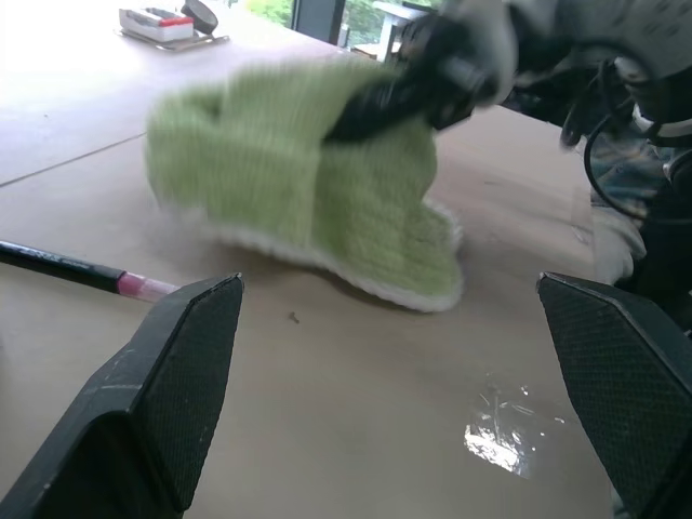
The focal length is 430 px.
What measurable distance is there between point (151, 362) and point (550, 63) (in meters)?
0.28

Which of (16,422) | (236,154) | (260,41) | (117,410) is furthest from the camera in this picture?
(260,41)

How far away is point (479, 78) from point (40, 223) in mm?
243

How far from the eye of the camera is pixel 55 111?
31.3 cm

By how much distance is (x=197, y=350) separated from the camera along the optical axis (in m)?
0.07

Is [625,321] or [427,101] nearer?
[625,321]

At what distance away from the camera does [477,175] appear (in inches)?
16.36

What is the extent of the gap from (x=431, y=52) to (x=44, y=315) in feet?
0.73

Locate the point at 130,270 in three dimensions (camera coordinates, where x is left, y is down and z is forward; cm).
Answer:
(10.3, 0.5, 20.3)

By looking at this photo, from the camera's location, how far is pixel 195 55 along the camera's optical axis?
491mm

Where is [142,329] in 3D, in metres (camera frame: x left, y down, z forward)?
(0.033, 0.011, 0.070)

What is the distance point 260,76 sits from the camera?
9.08 inches

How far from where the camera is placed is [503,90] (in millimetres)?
239

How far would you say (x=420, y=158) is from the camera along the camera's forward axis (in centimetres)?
25.8

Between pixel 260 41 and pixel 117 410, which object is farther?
pixel 260 41

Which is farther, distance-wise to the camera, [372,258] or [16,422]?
[372,258]

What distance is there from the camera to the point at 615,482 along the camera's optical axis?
0.229ft

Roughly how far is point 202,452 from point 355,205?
183mm

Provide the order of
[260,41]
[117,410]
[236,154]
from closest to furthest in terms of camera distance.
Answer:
[117,410], [236,154], [260,41]

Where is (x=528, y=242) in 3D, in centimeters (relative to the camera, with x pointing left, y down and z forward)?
(-14.4, -1.4, 33.6)

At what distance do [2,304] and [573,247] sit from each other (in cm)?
37.7

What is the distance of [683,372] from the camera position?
0.199ft
